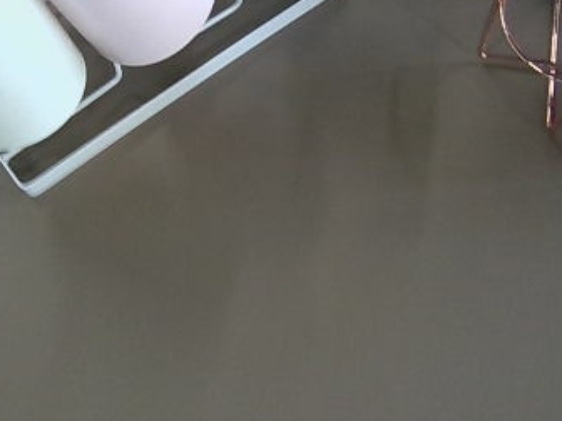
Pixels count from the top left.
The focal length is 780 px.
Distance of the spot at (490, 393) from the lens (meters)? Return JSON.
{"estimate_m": 0.410}
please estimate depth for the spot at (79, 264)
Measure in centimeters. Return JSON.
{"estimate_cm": 45.3}
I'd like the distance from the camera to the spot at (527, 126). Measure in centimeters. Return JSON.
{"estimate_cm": 46.7}
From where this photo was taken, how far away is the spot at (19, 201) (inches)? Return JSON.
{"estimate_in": 18.6}
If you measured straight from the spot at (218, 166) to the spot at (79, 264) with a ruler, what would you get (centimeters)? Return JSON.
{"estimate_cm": 10.1}
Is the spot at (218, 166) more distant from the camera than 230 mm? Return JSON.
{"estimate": true}
